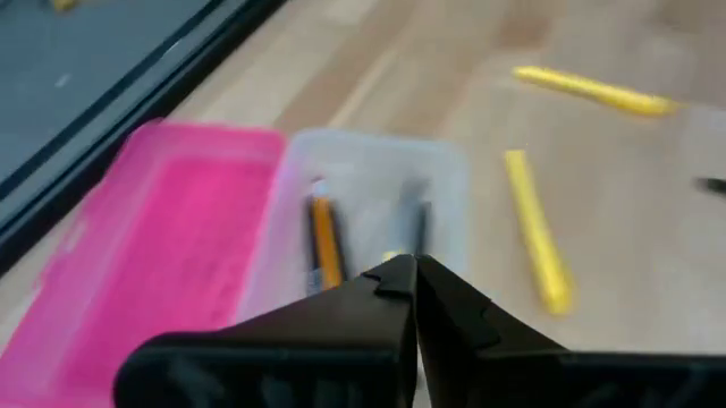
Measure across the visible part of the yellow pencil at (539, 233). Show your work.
Real span ≈ 13.5 cm
Endpoints: (516, 151), (563, 313)
Apparent span = √((563 − 516)² + (313 − 151)²) = 169 px
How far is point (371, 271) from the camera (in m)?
0.089
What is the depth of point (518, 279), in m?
0.265
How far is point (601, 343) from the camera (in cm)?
24.1
